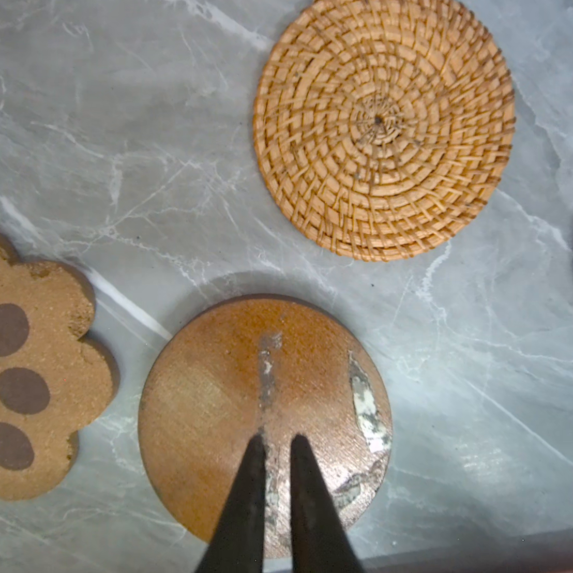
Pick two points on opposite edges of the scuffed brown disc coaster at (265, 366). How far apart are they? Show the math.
True span ≈ 10.7 cm
Opposite edges: (150, 479), (376, 370)
Apparent span = √((376 - 150)² + (479 - 370)²) = 251 px
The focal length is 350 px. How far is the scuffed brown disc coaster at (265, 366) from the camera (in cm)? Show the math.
Distance = focal length × true span / apparent span = 350 × 10.7 / 251 = 14.9 cm
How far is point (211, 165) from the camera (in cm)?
15.1
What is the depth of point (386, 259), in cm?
14.8
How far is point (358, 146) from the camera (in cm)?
14.6
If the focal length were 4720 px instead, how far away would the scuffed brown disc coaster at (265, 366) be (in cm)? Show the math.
Distance = focal length × true span / apparent span = 4720 × 10.7 / 251 = 201.2 cm
